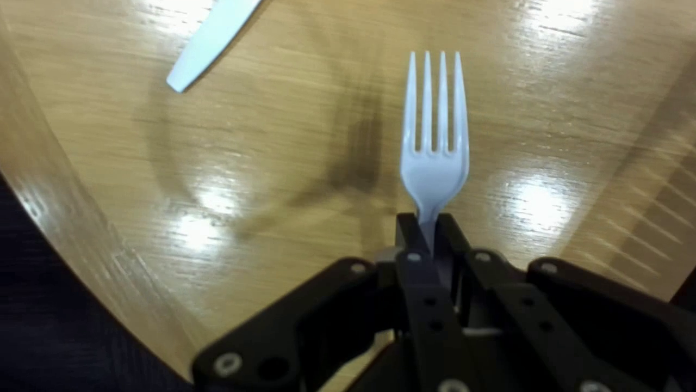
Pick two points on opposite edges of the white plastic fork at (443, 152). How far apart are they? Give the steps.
Real span ≈ 2.7 cm
Edge pixels: (401, 152), (468, 152)
Span in the image = 468 - 401 = 67 px
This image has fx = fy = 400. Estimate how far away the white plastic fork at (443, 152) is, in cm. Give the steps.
Distance = focal length × real span / span in the image = 400 × 2.7 / 67 = 16.1 cm
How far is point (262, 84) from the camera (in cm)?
17.3
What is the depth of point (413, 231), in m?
0.150
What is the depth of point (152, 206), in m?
0.185
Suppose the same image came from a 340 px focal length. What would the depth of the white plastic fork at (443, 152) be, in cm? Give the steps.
Distance = focal length × real span / span in the image = 340 × 2.7 / 67 = 13.7 cm
